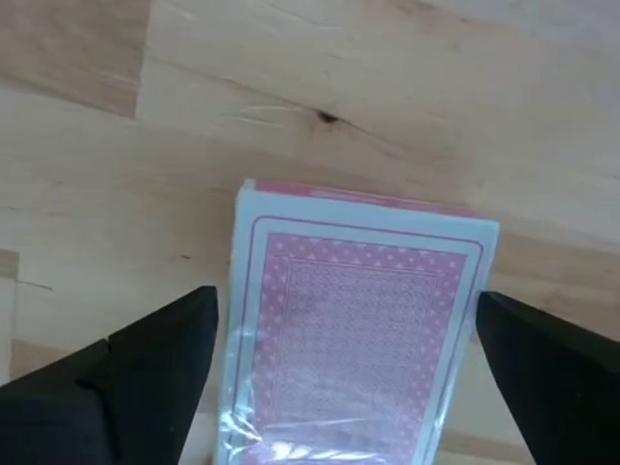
Depth reading at the point at x=380, y=132 in centimetres? Roughly is fine.
=> around 11 cm
Checking: how far is the point at x=75, y=270 from my camera right now in centimetres? Roughly is fine.
=> around 12 cm
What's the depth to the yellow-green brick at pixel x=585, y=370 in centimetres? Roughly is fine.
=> no yellow-green brick in this image
